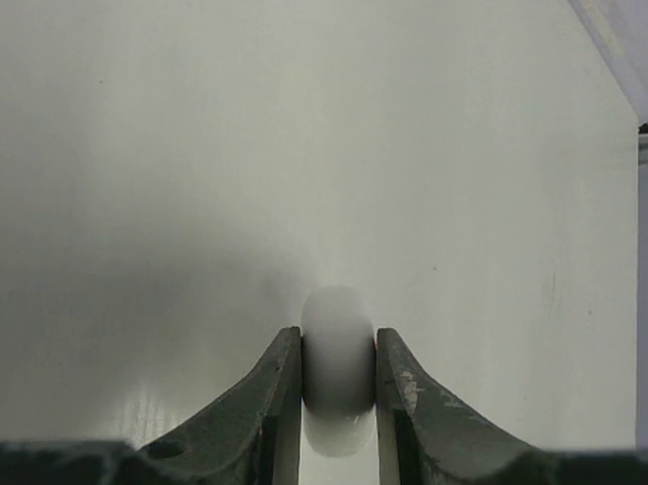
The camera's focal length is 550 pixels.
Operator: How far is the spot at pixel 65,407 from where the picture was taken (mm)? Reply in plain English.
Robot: Maybe 129 mm.
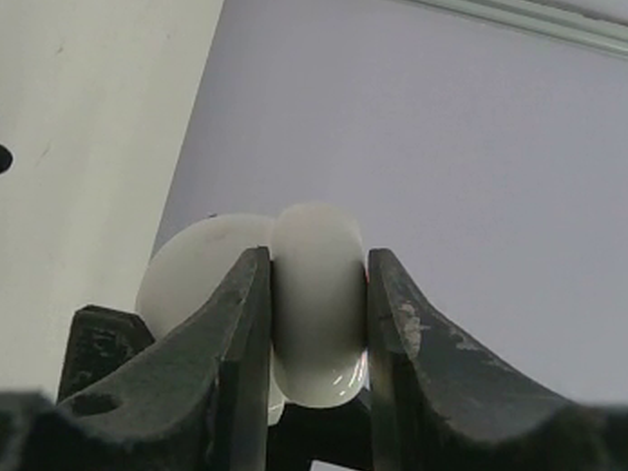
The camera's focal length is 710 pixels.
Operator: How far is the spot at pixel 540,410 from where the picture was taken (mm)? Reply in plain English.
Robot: Maybe 72 mm.
